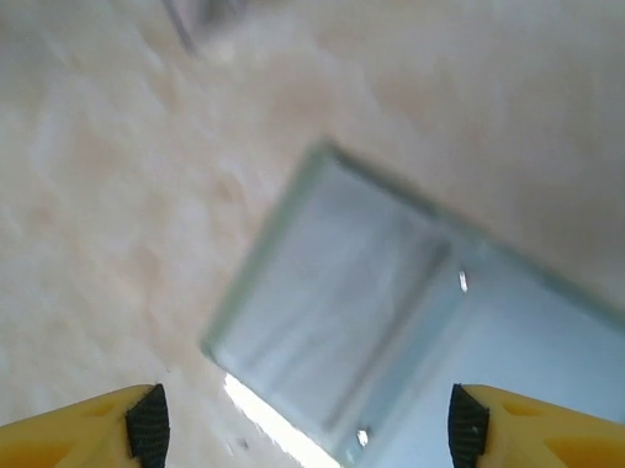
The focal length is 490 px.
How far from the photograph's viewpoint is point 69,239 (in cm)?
25.1

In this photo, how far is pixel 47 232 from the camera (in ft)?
0.844

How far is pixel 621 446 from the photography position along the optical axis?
0.222 ft

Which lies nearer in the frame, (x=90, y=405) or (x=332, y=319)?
(x=90, y=405)

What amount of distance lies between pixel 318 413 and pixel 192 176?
0.119 m

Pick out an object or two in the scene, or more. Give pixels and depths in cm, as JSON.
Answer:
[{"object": "pale panels", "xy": [404, 344], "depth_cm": 18.6}]

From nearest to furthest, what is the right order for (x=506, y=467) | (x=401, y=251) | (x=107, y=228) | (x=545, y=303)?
(x=506, y=467) < (x=545, y=303) < (x=401, y=251) < (x=107, y=228)

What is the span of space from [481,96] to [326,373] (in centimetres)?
12.4

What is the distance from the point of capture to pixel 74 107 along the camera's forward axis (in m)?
0.257

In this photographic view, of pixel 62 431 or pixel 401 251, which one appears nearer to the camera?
pixel 62 431

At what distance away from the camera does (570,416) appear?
0.249 feet

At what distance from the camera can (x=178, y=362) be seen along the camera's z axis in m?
0.222

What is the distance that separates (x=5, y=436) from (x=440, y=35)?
18.7cm

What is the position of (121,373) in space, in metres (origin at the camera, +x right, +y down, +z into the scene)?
(-0.092, 0.068, 0.233)

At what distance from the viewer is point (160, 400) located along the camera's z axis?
0.298ft

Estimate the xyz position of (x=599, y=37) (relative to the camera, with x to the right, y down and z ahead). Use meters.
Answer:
(0.101, -0.069, 0.169)

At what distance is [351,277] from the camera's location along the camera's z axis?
0.642ft

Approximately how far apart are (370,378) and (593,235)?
0.095 meters
